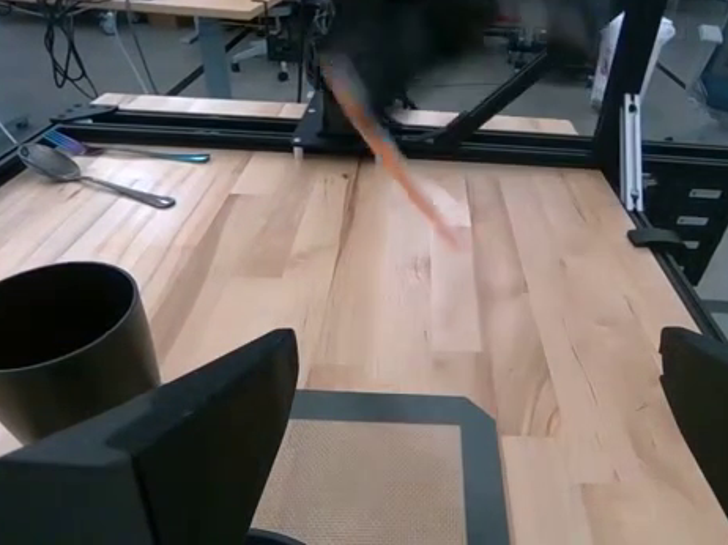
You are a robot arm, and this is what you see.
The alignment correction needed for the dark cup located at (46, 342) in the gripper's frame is 0.22 meters to the left and 0.08 meters down.
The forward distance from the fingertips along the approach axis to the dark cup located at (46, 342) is 0.15 meters.
